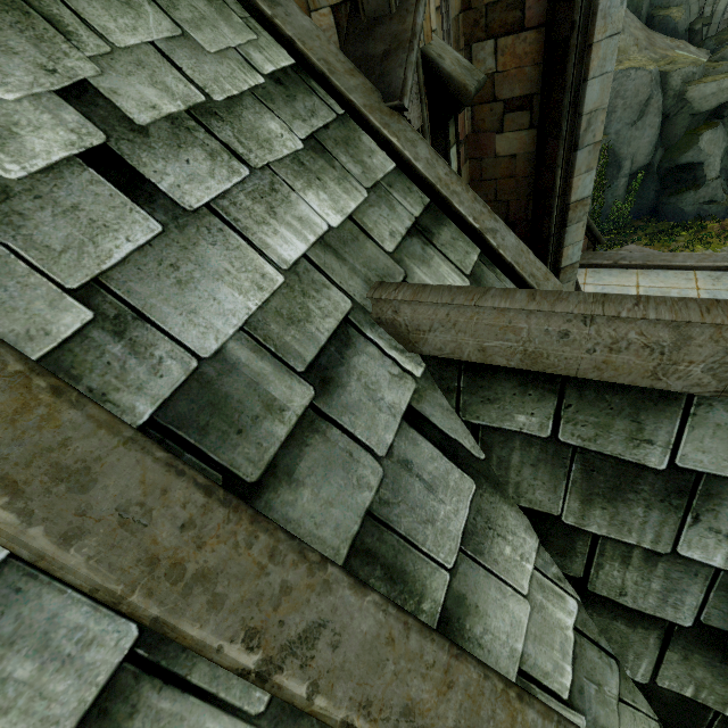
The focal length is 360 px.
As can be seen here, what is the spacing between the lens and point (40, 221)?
6.37 ft

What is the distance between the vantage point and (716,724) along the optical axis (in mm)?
2824

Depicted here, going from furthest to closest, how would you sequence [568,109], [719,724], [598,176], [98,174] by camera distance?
[598,176]
[568,109]
[719,724]
[98,174]

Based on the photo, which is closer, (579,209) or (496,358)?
(496,358)

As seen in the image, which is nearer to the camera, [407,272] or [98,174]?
[98,174]

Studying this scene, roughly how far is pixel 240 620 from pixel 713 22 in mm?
42019

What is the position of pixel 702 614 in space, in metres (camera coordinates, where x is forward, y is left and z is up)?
(2.61, -2.42, -1.80)

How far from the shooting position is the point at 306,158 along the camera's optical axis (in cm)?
318

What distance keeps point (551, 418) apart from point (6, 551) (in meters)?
3.09

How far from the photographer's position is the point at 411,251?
11.4 feet

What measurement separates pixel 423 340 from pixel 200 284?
162cm

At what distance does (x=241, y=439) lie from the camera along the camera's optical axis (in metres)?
2.09

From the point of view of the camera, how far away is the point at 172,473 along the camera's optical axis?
175 cm

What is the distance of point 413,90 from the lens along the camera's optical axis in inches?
161

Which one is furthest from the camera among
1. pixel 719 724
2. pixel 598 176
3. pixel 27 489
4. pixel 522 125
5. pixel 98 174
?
pixel 598 176

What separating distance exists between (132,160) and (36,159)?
0.48 meters

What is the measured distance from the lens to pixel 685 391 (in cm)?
218

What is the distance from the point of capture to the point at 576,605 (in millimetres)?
2998

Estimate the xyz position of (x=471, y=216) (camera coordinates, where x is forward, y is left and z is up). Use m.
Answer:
(4.02, -1.19, 1.63)

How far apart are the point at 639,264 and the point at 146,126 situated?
12522 mm

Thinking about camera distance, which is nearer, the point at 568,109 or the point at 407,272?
the point at 407,272

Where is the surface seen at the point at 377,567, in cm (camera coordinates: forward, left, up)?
(225, -8, -125)

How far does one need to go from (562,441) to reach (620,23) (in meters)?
6.43
